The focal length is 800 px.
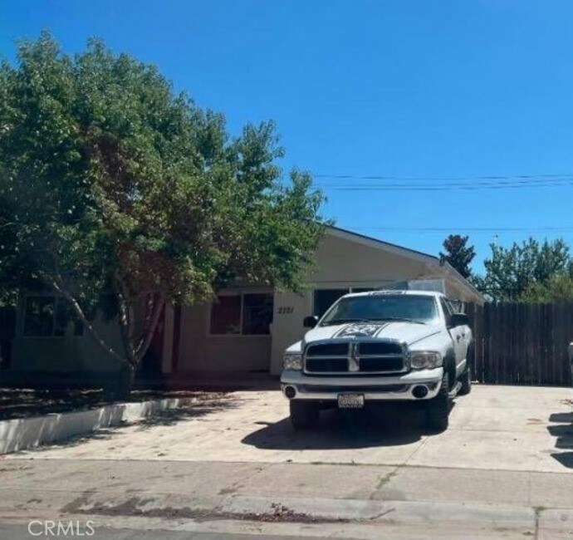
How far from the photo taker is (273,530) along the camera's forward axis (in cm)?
715

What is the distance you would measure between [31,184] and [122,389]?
506 centimetres

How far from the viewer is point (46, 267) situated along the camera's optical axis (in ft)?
43.7

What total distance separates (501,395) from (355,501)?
850 cm

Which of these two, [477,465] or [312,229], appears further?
[312,229]

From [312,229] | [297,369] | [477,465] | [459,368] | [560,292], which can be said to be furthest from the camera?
[560,292]

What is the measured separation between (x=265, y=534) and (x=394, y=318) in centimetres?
541

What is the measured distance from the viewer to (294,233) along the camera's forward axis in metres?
15.9

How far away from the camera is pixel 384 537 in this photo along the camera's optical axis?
264 inches

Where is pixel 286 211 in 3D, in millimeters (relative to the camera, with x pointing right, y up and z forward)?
(-8, 1179, 16203)

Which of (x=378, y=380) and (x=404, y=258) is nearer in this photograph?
(x=378, y=380)

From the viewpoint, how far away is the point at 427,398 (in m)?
10.5

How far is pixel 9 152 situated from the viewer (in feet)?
39.8

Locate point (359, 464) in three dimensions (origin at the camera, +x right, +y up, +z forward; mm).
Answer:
(850, -2252, 9305)

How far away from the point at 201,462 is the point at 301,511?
266cm

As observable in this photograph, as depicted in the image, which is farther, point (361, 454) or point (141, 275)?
point (141, 275)

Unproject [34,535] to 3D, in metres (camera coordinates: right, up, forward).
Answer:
(-2.19, -2.31, 7.00)

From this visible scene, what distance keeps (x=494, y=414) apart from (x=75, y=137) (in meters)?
7.75

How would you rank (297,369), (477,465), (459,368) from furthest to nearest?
(459,368)
(297,369)
(477,465)

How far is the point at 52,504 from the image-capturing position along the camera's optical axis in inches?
324

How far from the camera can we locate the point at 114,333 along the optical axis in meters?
22.9

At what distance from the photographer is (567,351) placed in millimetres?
17328

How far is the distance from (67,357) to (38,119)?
12945mm
